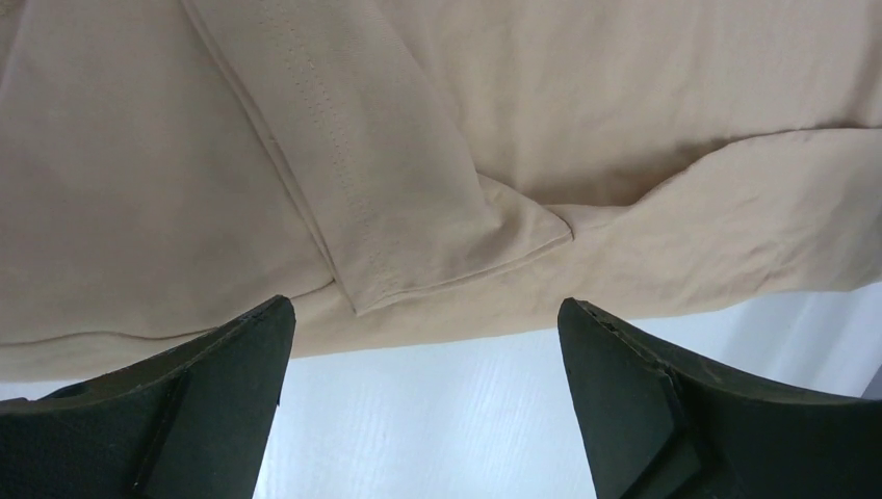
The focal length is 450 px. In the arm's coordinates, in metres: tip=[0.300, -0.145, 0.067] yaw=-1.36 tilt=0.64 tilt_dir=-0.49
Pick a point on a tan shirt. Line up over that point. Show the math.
Tan shirt: pixel (430, 165)
Where the gripper would land: (379, 250)
Error right in the image ≈ 0.024 m
Error up in the image ≈ 0.034 m
Image right, in the arm's axes = (cos(yaw), sin(yaw)) = (cos(-1.36), sin(-1.36)) = (0.209, -0.978)
Image up, in the arm's axes = (-sin(yaw), cos(yaw)) = (0.978, 0.209)
Move = error right · image right + error up · image up = 0.024 · (0.209, -0.978) + 0.034 · (0.978, 0.209) = (0.038, -0.016) m
Goal = tip + move = (0.300, -0.145) + (0.038, -0.016) = (0.338, -0.161) m
Length of the move = √(0.038² + (-0.016)²) = 0.041 m
Lined up before the move (within 0.02 m)? 0.041 ≥ 0.02, so no
